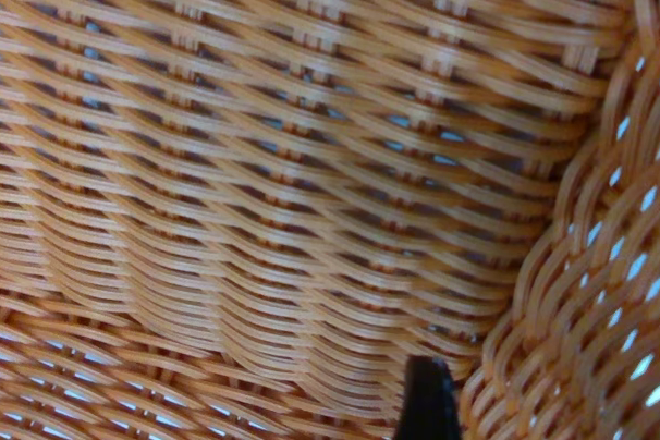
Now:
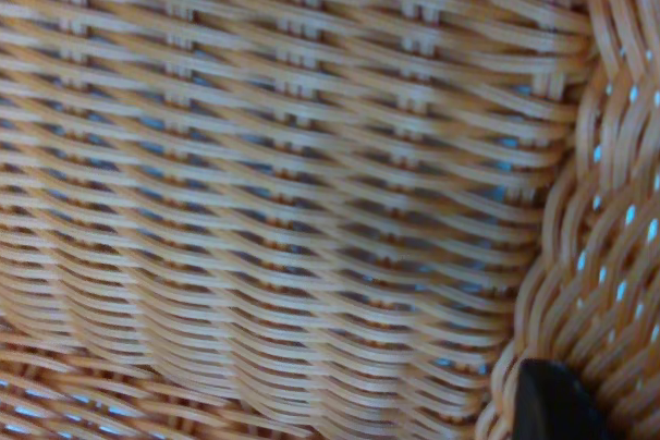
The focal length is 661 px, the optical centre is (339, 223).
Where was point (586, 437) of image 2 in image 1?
on the gripper
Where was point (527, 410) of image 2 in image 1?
on the gripper
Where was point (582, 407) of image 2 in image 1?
on the gripper
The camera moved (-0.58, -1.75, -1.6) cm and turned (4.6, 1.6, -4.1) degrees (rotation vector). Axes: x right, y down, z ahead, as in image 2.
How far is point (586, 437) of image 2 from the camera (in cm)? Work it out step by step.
Match in image 1: it moves with the camera, so can't triangulate
Depth ~ 9.5 cm
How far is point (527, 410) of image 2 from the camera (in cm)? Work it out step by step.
Match in image 1: it moves with the camera, so can't triangulate
Depth ~ 11.4 cm
